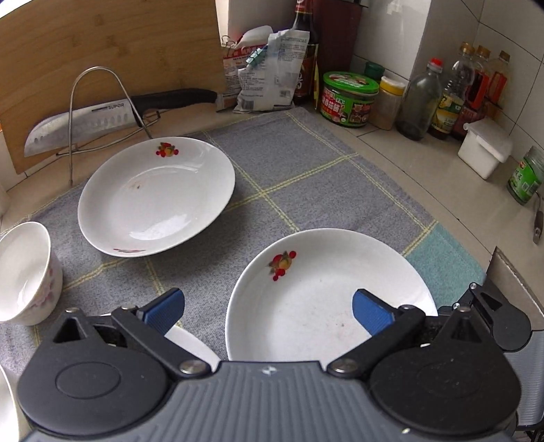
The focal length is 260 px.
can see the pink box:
N
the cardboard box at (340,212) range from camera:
no cardboard box in this image
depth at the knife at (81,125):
0.259 meters
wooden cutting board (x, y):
(109,59)
